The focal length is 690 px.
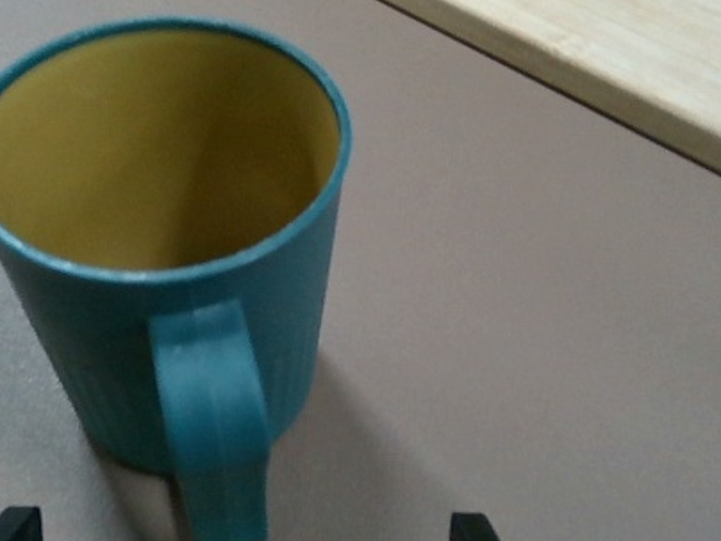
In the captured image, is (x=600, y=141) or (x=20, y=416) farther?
(x=600, y=141)

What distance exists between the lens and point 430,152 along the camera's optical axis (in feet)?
0.959

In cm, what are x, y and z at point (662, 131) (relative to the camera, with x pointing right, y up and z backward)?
(12.7, 5.9, -30.8)

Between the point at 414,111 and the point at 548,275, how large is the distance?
99 mm

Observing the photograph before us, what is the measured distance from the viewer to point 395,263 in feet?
0.825

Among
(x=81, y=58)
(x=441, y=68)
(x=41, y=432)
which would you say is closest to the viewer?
(x=81, y=58)

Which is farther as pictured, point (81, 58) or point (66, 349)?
point (81, 58)

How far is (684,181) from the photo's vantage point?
0.297 m

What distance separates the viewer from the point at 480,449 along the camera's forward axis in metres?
0.209

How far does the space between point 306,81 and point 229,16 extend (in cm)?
20.4

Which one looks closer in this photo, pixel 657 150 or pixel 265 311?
pixel 265 311

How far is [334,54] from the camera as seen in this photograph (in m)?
0.330

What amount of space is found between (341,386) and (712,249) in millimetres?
155

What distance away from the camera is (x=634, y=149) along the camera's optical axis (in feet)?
1.009

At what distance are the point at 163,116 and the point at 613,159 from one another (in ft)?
0.643

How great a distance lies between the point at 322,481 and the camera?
196 mm

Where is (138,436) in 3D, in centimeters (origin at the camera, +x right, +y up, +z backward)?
(-5.6, -4.1, -16.7)

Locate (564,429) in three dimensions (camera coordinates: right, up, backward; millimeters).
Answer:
(62, -49, -217)

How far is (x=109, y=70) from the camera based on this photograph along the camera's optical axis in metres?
0.169

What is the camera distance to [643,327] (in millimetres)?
245

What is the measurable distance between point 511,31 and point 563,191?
91 mm

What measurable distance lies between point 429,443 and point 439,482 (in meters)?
0.012

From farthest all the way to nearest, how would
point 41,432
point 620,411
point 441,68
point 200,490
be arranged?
point 441,68 → point 620,411 → point 41,432 → point 200,490
